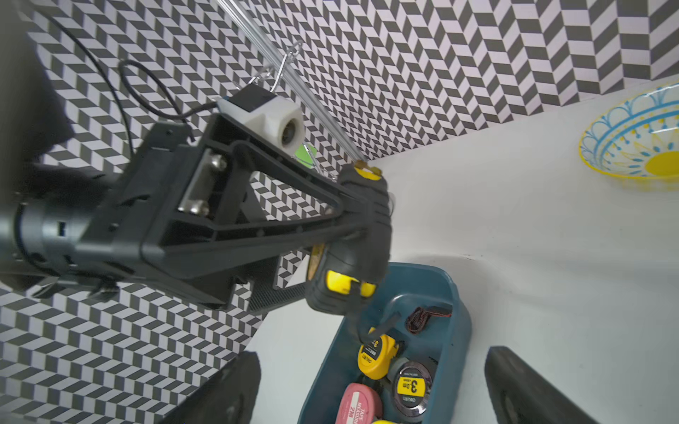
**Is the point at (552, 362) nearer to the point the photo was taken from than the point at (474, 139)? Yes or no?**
Yes.

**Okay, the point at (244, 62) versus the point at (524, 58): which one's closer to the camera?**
The point at (524, 58).

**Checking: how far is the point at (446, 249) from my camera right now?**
About 14.3 inches.

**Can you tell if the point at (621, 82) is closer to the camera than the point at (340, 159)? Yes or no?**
Yes.

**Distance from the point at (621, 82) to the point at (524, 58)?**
About 5.0 inches.

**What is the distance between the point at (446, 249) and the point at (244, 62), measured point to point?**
About 25.2 inches.

